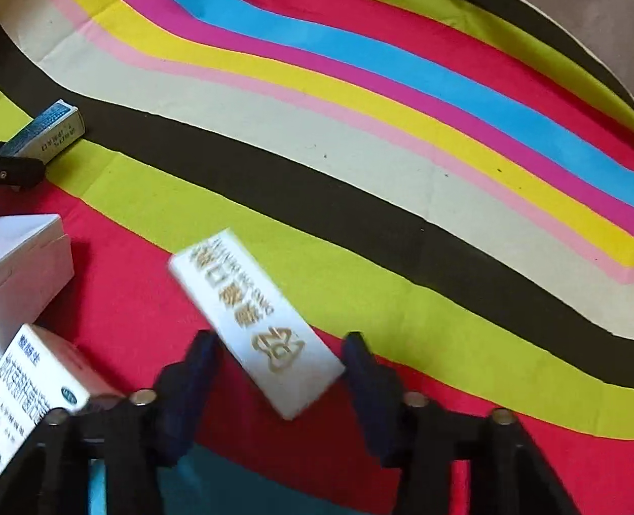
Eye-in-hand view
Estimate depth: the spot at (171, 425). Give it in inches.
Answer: 2.4 inches
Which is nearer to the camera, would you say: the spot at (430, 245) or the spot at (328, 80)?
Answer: The spot at (430, 245)
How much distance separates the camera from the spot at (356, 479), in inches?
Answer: 4.1 inches
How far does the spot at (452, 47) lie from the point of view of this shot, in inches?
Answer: 10.9 inches
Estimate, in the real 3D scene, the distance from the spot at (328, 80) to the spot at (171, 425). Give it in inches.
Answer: 10.5 inches
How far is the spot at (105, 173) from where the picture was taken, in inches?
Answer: 6.1 inches
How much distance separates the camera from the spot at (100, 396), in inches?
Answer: 2.9 inches
